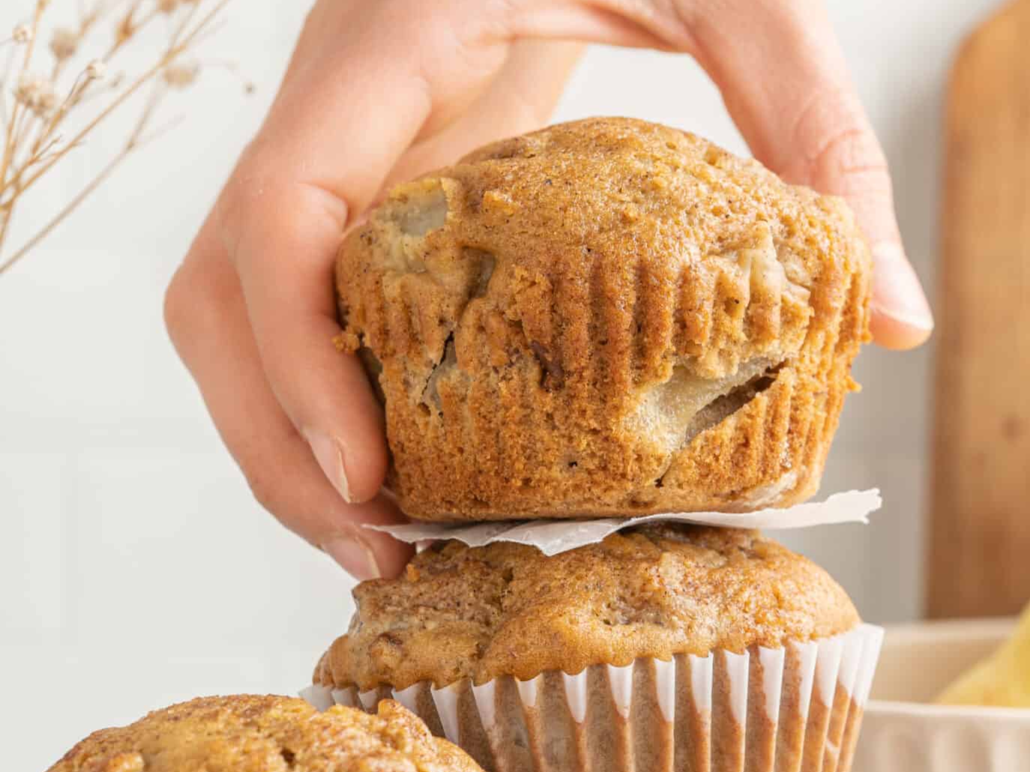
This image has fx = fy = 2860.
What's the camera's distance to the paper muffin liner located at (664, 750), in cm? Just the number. 37.2
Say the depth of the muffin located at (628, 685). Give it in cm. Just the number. 36.9
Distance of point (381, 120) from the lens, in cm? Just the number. 41.5
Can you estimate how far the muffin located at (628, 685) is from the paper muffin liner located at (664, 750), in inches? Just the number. 0.4
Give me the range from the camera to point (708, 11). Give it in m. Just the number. 0.451
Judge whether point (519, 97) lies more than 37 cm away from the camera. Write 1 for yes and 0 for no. 1
